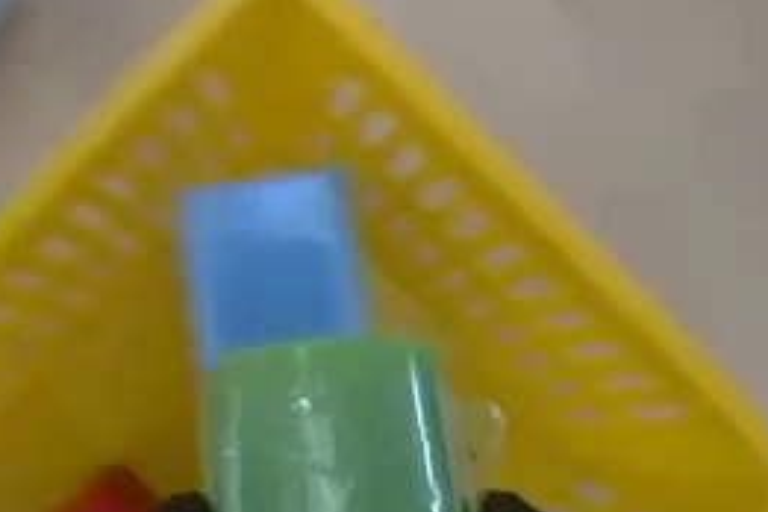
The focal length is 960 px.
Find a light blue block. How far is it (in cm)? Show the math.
Location: (269, 230)
Edge pixels: (186, 281), (358, 256)
Apparent size = √((358 - 186)² + (281 - 256)²) = 174 px
True size ≈ 2.6 cm
Distance = focal length · true size / apparent size = 960 · 2.6 / 174 = 14.3 cm
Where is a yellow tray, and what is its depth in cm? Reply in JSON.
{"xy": [19, 386], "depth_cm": 18.3}
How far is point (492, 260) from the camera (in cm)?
15.2
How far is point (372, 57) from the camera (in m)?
0.134
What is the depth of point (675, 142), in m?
0.189
